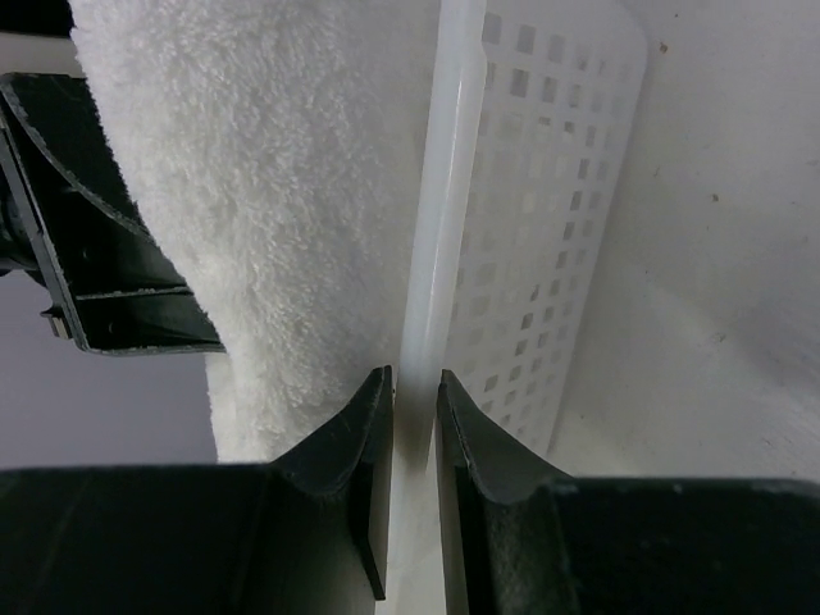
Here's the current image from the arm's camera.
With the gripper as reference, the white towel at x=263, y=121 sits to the left.
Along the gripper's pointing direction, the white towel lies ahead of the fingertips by 2.0 cm.
